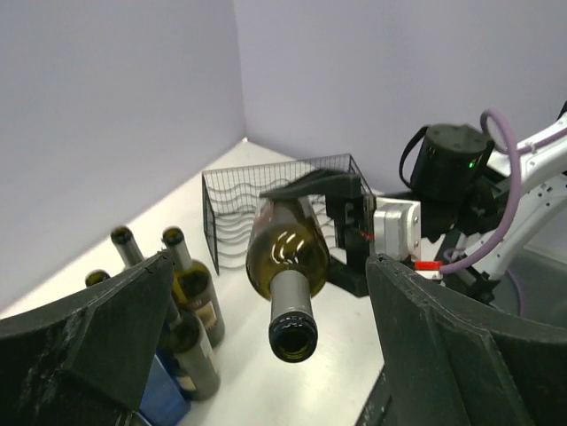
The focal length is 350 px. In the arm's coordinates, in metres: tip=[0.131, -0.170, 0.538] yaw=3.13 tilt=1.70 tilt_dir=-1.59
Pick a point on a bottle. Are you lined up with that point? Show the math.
Bottle: at (288, 257)
Spot straight below the gripper: (275, 342)
Offset right in the picture ≈ 0.009 m
Offset up in the picture ≈ 0.086 m
Picture right, in the arm's axes = (cos(yaw), sin(yaw)) = (cos(3.13), sin(3.13)) = (-1.000, 0.012)
Picture up, in the arm's axes = (-sin(yaw), cos(yaw)) = (-0.012, -1.000)
Move = offset right × picture right + offset up × picture up = 0.009 × (-1.000, 0.012) + 0.086 × (-0.012, -1.000) = (-0.010, -0.086) m
New position = tip + move = (0.131, -0.170) + (-0.010, -0.086) = (0.121, -0.256) m
Length of the move = √((-0.010)² + (-0.086)²) = 0.087 m
Lined up (within 0.02 m)? 0.087 ≥ 0.02, so no
